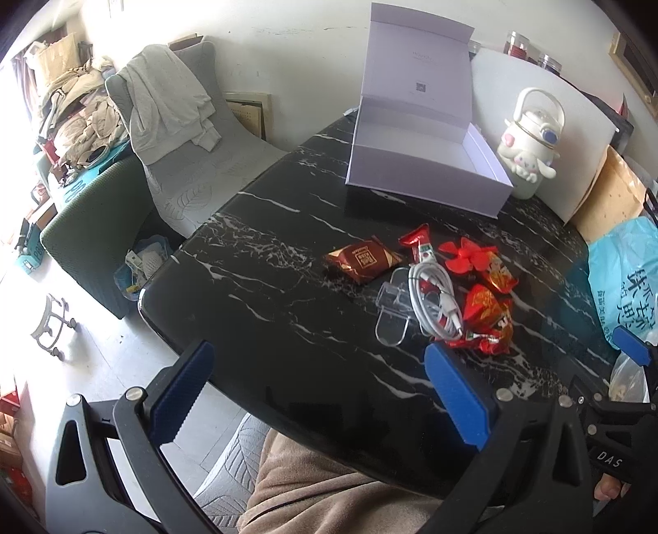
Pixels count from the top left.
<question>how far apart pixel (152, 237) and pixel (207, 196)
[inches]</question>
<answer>13.8 in</answer>
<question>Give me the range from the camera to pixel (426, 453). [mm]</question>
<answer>142 mm</answer>
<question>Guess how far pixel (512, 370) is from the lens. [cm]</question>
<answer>17.6 cm</answer>
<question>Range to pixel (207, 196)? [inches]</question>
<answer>28.0 in</answer>
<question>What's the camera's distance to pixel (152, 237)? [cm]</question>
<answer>83.7 cm</answer>
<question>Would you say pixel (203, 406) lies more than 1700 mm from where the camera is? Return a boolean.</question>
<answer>False</answer>
